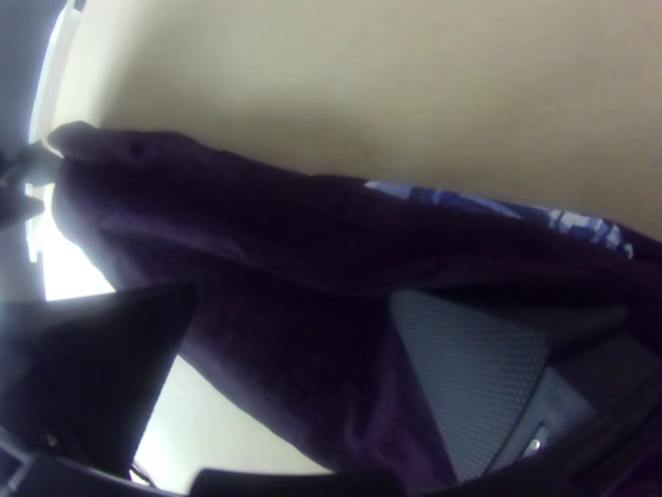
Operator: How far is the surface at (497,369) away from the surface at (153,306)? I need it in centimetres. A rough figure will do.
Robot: Around 9 centimetres, point to point.
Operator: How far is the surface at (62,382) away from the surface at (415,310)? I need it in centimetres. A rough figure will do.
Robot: Around 9 centimetres, point to point.
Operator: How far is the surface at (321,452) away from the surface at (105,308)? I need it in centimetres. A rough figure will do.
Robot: Around 11 centimetres, point to point.
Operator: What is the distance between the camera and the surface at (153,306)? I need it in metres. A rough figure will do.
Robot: Looks like 0.08 metres.
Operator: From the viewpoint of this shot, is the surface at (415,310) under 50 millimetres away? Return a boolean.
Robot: False
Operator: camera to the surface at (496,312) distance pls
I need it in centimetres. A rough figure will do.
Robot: 6 centimetres, roughly.
